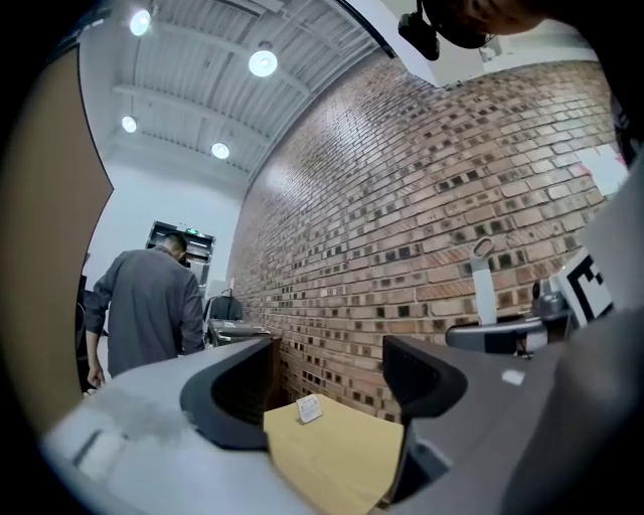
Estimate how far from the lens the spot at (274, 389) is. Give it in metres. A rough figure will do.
0.8 m

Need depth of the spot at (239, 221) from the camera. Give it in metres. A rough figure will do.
4.1 m

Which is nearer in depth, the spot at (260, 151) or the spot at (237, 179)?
the spot at (260, 151)

